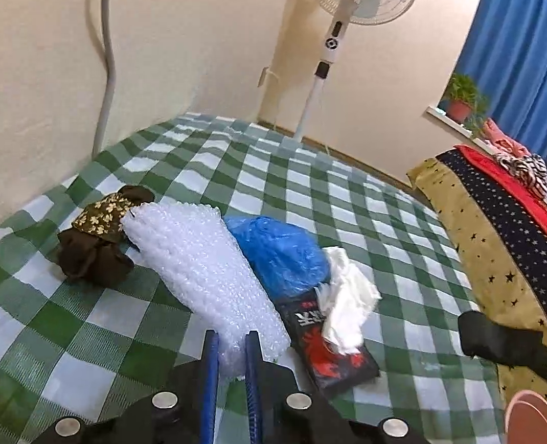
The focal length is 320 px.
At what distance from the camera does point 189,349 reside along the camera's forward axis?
16.8cm

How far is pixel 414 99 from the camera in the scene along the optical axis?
52.72 inches

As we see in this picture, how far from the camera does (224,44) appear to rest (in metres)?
0.57

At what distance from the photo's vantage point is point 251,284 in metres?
0.15

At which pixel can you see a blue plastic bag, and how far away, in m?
(279, 252), 0.226 m

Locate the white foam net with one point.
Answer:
(199,267)

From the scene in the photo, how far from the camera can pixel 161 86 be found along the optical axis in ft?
1.26

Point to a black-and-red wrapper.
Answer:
(327, 351)

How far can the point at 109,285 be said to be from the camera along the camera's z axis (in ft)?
0.60

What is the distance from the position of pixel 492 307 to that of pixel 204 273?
64.5cm

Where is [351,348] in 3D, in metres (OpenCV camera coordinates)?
(0.052, 0.079, 0.187)

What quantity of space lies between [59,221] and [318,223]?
256mm

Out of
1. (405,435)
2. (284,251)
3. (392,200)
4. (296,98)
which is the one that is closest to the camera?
(405,435)

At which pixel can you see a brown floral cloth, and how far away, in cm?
(99, 243), 17.0 cm

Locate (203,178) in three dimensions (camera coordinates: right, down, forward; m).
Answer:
(-0.073, -0.048, 0.329)

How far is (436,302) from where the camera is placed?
29.7cm

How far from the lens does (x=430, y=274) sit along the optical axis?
1.106 feet

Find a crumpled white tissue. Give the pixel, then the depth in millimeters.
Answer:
(349, 300), 214 millimeters

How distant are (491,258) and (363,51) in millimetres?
1071

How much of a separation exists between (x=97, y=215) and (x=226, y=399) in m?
0.13

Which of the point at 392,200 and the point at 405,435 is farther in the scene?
the point at 392,200

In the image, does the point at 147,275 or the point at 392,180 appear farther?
the point at 392,180
